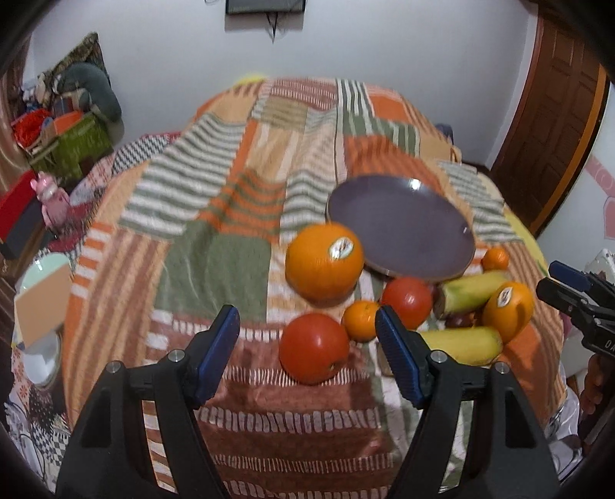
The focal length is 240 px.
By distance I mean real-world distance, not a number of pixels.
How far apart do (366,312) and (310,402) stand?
0.260 ft

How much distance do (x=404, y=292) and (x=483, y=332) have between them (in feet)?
0.272

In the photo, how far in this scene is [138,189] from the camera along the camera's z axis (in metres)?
0.246

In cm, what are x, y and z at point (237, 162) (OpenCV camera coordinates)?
(-11.5, -13.9, 35.4)

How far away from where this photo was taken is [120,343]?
14.3cm

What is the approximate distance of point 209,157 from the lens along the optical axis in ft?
1.096

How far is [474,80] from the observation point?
1.075m

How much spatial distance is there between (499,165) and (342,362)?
2.384 m

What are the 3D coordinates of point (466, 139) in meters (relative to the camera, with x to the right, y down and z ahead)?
(1.320, -0.911, 1.503)

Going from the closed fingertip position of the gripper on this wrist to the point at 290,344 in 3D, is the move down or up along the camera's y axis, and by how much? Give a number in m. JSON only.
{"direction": "down", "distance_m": 0.029}

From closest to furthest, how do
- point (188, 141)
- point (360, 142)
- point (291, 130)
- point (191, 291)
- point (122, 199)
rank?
point (191, 291)
point (122, 199)
point (188, 141)
point (360, 142)
point (291, 130)

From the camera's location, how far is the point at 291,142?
0.404 m

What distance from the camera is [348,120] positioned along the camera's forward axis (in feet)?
1.562

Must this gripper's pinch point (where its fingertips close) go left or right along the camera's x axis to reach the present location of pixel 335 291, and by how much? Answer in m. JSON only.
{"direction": "right", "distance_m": 0.022}

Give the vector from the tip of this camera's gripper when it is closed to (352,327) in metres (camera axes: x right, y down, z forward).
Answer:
(0.034, 0.027, 0.043)

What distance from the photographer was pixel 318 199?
29.2 centimetres

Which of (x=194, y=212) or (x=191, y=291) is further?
(x=194, y=212)

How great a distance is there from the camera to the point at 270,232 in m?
0.263

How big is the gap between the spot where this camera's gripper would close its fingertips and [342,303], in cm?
7.9

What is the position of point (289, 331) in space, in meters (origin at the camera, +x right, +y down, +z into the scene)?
(-0.013, 0.056, 0.150)

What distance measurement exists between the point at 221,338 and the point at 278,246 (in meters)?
0.170

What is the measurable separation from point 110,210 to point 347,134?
436 millimetres

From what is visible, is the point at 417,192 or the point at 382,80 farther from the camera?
the point at 382,80

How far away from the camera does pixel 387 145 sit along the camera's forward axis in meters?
0.428

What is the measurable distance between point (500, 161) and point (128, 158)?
2.601 metres

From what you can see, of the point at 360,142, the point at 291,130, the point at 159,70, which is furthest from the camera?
the point at 159,70
